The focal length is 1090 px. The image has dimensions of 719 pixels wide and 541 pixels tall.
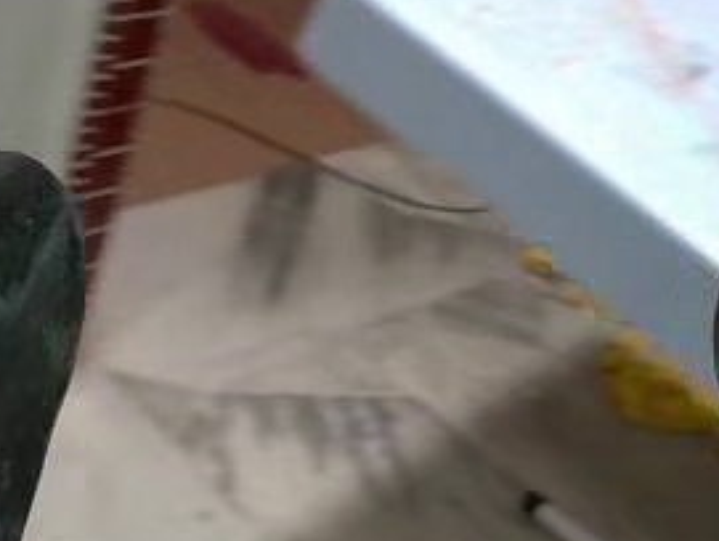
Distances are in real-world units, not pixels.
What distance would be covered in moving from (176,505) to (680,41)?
74.1 cm

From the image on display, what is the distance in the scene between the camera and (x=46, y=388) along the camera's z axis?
0.299 feet

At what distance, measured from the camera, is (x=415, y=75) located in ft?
1.26

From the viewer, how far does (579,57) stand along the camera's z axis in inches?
16.46

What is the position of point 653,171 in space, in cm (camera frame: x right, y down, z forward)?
(10.1, -3.5, 36.8)

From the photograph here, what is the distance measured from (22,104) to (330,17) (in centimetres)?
57.0

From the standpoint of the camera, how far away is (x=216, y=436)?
113.7 cm

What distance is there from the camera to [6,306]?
0.259 ft

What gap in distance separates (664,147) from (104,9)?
603mm

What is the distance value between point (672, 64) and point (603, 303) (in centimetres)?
13.9

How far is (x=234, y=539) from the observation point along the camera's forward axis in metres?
1.05

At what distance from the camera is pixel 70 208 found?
0.10 meters

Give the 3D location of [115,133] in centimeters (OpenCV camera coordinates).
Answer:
(-22.0, -12.4, 95.8)

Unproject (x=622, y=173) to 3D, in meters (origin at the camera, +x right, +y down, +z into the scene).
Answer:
(0.087, -0.033, 0.357)

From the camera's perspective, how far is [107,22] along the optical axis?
2.865 ft

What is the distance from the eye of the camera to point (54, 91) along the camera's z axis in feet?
3.01

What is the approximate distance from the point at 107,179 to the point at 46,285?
36.52 inches

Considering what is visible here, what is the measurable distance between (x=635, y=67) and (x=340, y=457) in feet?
2.64
